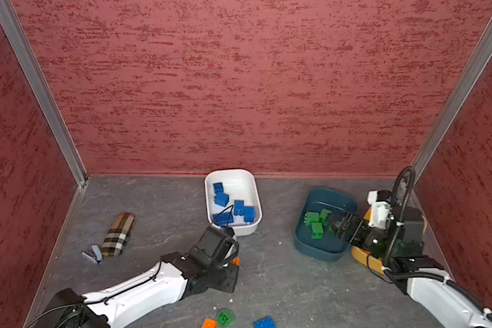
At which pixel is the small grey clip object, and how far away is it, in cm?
(94, 256), 100.9 cm
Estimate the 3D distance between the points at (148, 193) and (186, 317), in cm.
47.6
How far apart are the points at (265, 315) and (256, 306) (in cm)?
3.6
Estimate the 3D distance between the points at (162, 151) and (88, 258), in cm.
42.5
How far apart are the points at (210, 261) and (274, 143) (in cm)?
60.2
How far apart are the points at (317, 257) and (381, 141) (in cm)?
45.9
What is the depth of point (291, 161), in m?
1.218
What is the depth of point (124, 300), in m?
0.511
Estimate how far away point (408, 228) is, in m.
0.669
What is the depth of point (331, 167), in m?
1.240
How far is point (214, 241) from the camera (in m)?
0.688
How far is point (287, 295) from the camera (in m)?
0.956
